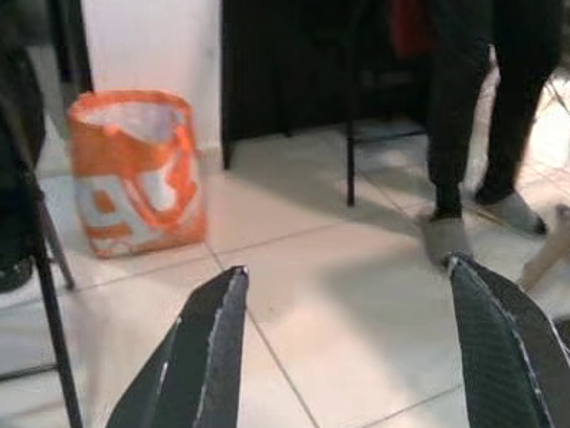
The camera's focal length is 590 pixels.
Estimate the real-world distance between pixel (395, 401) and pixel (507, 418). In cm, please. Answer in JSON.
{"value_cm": 102.8}
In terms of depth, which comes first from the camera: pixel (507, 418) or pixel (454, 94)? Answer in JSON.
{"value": "pixel (507, 418)"}
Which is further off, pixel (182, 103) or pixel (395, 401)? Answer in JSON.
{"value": "pixel (182, 103)"}
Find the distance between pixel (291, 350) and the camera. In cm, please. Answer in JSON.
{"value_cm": 111.2}
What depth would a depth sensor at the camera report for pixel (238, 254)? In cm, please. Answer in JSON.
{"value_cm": 131.1}
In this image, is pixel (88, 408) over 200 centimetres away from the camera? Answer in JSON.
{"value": false}
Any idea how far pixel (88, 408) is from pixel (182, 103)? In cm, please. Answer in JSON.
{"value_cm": 66.2}
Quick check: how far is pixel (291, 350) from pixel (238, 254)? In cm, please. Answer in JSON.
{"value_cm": 28.5}
